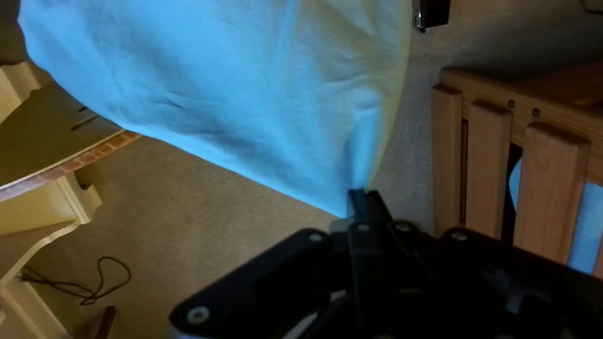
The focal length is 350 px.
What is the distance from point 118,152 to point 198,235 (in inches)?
14.61

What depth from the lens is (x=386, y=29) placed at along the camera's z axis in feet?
0.55

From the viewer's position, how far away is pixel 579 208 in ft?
2.33

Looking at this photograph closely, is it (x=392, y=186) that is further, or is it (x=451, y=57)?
(x=392, y=186)

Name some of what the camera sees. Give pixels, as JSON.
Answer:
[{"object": "backrest", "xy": [52, 137]}, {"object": "cloth", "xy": [226, 94]}]

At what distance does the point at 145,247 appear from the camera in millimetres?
1179

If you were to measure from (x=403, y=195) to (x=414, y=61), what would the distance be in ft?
1.56

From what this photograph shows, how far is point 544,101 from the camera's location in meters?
0.74

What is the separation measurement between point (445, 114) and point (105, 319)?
1364 millimetres

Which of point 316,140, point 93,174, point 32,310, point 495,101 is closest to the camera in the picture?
point 316,140

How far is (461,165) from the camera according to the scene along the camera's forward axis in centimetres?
109.9

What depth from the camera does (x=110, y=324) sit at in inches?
49.27

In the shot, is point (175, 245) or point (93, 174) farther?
point (175, 245)

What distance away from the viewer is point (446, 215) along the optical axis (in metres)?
1.22

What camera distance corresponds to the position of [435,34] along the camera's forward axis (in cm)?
105.1

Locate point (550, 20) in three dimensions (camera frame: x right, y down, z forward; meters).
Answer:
(0.779, -0.480, 1.097)

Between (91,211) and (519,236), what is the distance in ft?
3.83

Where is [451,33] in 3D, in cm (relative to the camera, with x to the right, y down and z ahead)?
(45.0, -42.3, 105.9)
